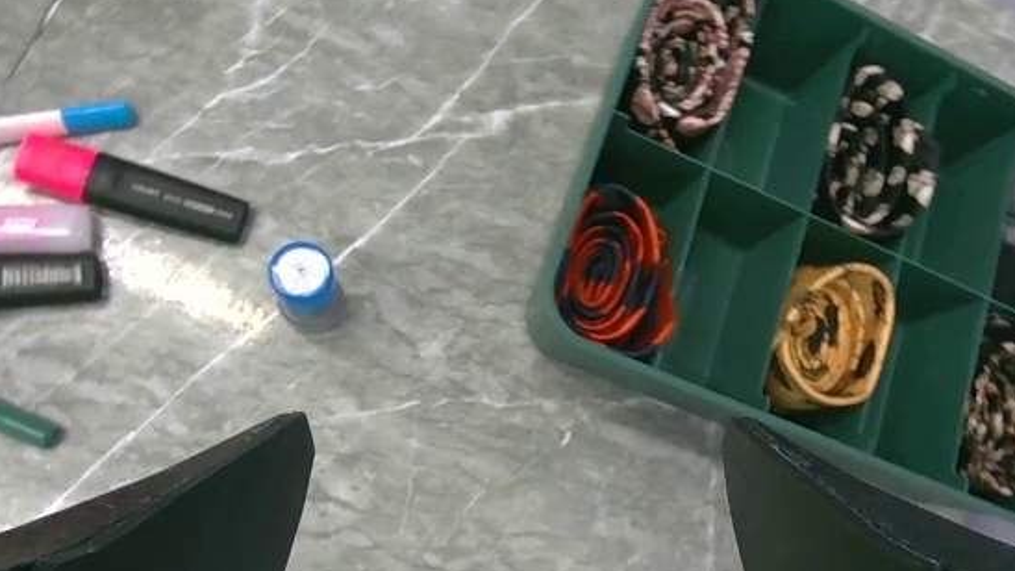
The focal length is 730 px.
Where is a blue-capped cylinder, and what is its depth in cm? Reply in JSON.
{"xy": [304, 284], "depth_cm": 31.7}
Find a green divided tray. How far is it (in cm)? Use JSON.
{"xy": [673, 390], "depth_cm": 34.9}
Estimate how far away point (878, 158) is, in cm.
42.0
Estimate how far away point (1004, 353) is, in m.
0.410
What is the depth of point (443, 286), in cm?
40.0
